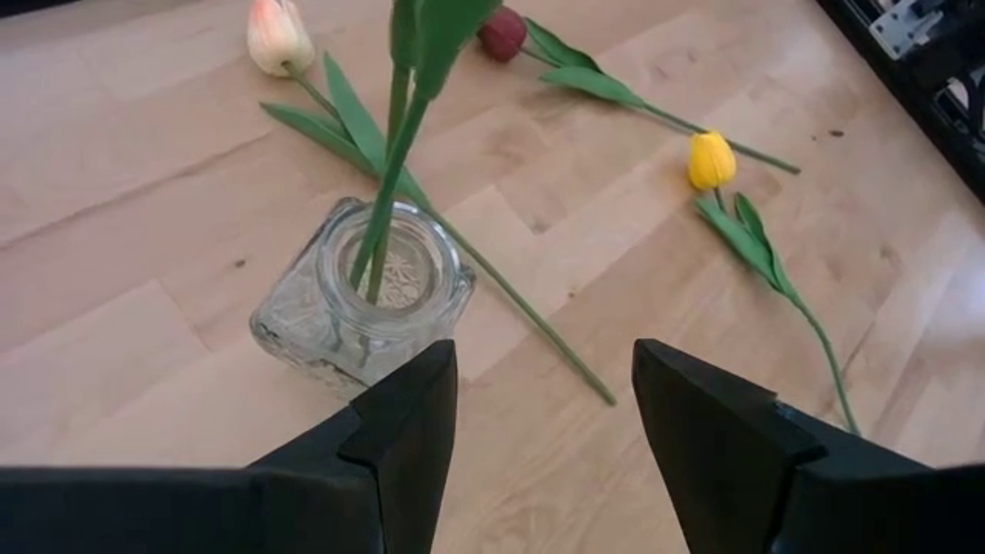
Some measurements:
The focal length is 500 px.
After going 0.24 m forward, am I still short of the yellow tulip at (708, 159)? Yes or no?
yes
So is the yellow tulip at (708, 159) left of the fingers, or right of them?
right
